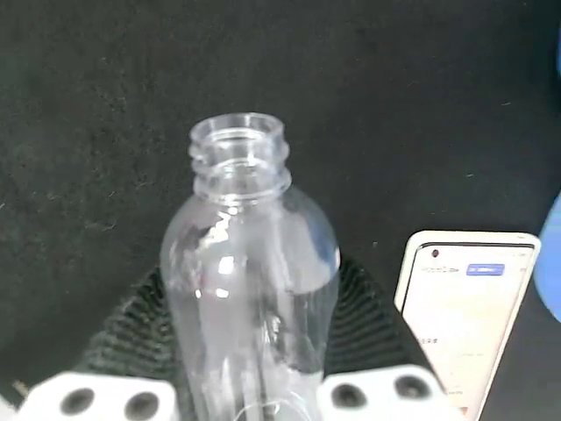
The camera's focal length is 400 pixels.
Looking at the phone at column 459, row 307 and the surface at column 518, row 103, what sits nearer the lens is the surface at column 518, row 103.
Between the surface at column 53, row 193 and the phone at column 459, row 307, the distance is 219 millimeters.
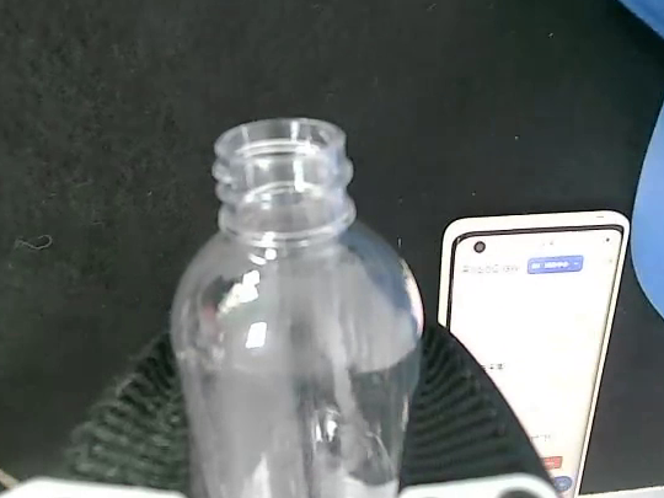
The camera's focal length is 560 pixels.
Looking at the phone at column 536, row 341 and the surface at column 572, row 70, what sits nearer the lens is the surface at column 572, row 70.
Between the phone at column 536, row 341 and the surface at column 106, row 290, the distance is 178 millimeters.
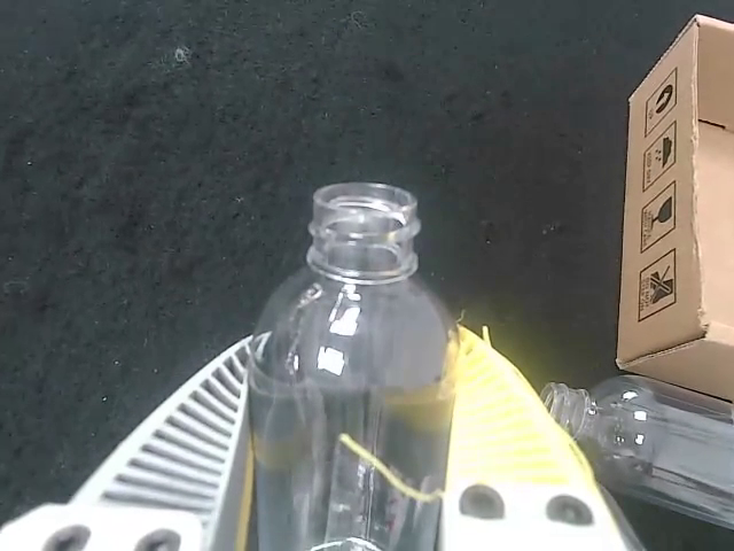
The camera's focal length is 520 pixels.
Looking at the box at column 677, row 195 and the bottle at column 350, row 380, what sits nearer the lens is the bottle.
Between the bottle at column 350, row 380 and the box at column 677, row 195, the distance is 171 millimeters.
